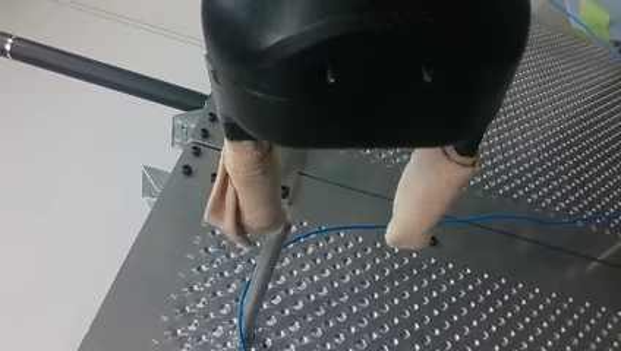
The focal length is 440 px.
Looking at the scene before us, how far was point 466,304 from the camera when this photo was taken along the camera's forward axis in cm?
44.3

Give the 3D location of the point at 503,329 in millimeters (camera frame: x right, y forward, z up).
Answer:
(183, 435, -137)

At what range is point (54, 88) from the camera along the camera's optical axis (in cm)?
148.3

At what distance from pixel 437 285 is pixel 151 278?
0.271 m

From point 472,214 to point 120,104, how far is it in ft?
4.399

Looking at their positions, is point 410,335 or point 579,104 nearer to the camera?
point 410,335

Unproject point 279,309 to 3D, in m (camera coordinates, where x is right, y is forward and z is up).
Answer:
(-0.032, 0.386, -0.104)

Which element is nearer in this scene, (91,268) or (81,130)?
(91,268)

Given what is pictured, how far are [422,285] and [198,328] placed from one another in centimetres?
21.9

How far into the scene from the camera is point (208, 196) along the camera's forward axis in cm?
44.7

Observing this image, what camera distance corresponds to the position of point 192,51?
1736 mm

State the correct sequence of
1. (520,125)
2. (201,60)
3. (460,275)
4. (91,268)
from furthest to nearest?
(201,60) → (91,268) → (520,125) → (460,275)

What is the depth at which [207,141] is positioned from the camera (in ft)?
1.627

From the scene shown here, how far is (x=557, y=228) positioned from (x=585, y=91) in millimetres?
424

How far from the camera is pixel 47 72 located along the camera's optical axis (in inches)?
59.84

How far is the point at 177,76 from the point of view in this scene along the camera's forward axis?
1.620 meters

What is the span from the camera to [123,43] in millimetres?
1665

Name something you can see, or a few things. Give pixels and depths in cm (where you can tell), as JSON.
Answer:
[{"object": "slim metal post", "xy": [262, 281], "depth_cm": 28.8}, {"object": "blue cable", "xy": [344, 227]}]
